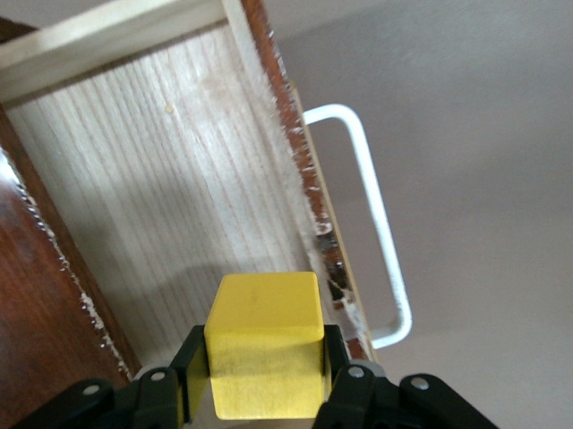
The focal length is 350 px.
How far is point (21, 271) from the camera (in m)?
0.165
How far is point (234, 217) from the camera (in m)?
0.243
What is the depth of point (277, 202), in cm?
24.0
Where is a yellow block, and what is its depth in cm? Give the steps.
Position in the image: (265, 325)
Opposite edges: (207, 347), (322, 344)
Apparent size = √((322 − 207)² + (347 − 344)²) = 115 px
True size ≈ 4.5 cm
Depth = focal length × true size ÷ apparent size = 350 × 4.5 ÷ 115 = 13.7 cm
